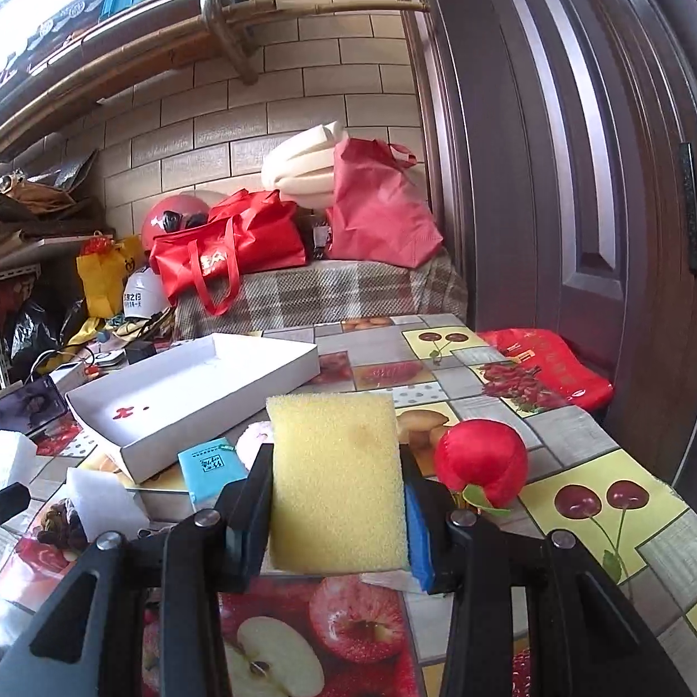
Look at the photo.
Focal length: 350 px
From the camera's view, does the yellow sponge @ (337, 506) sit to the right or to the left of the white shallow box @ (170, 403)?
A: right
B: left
A: right
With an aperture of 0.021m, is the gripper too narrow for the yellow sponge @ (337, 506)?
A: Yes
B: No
A: Yes
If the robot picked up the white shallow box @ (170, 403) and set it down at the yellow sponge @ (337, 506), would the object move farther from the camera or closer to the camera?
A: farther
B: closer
B: closer
